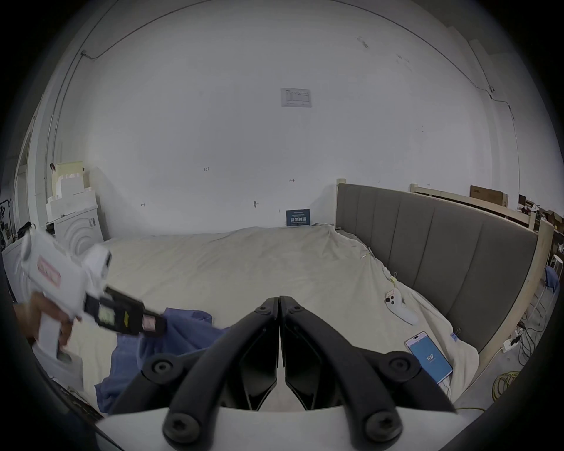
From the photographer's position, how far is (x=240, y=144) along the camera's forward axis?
105.8cm

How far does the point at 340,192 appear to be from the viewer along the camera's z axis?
1045mm

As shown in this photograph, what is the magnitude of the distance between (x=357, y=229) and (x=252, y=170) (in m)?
0.79

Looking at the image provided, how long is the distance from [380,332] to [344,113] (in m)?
1.37

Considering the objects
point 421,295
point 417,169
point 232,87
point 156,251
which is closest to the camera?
point 421,295

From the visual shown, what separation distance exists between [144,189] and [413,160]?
7.898ft

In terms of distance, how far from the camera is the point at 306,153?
1115mm

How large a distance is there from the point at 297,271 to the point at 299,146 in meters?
0.88

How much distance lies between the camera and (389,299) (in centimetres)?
38.5

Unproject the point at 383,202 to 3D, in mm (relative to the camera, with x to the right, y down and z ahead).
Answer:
(414, -97, 600)

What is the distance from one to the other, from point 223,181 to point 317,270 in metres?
0.90

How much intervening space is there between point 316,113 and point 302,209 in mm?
737

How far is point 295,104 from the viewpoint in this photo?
39.45 inches

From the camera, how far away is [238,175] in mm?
1118

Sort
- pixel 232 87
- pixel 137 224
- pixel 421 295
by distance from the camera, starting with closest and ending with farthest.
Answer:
pixel 421 295
pixel 232 87
pixel 137 224

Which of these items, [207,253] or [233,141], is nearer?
[207,253]

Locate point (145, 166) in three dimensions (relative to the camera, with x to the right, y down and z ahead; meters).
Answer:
(-1.114, -0.489, 1.002)

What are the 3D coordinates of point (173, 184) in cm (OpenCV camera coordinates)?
(-83.0, -31.8, 107.8)

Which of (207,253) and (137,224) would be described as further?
(137,224)

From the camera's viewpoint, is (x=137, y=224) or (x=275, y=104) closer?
(x=275, y=104)

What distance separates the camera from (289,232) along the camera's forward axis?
1059 millimetres

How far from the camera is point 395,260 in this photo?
0.52 metres

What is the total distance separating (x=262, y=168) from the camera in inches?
44.08
